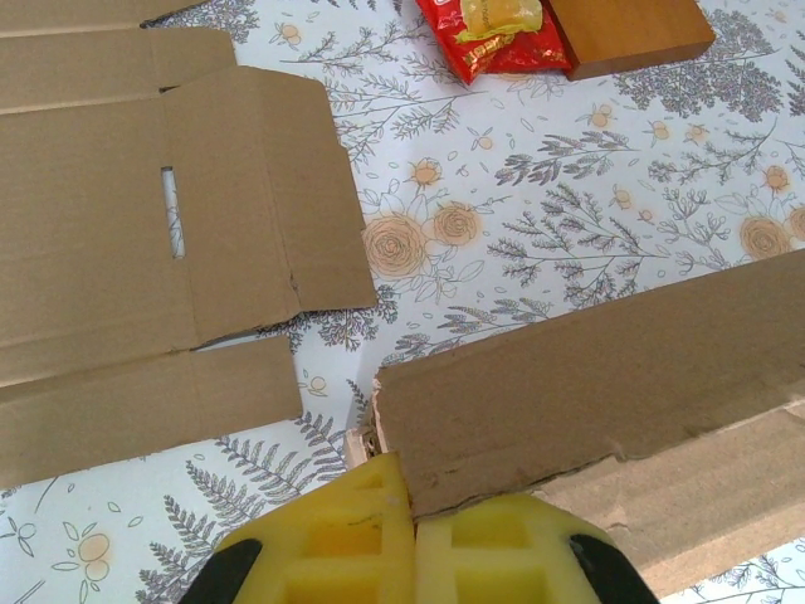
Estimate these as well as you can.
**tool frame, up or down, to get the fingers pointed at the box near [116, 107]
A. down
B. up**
B.

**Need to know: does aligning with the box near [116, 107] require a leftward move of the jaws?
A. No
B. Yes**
B.

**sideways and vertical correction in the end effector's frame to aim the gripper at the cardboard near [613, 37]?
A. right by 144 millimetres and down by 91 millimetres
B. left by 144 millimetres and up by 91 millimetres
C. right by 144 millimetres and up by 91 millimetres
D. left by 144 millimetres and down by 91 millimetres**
C.

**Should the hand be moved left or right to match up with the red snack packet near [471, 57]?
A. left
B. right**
B.

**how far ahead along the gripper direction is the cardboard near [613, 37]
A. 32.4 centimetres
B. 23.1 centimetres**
A.

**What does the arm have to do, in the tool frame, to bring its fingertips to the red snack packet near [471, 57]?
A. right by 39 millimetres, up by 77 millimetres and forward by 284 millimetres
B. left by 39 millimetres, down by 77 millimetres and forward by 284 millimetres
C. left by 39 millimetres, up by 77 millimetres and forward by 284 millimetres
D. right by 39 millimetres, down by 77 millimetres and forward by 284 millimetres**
A.

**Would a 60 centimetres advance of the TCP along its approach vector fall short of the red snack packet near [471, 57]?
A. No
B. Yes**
A.

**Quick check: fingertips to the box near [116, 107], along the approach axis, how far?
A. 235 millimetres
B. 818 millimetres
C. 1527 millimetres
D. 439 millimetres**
A.

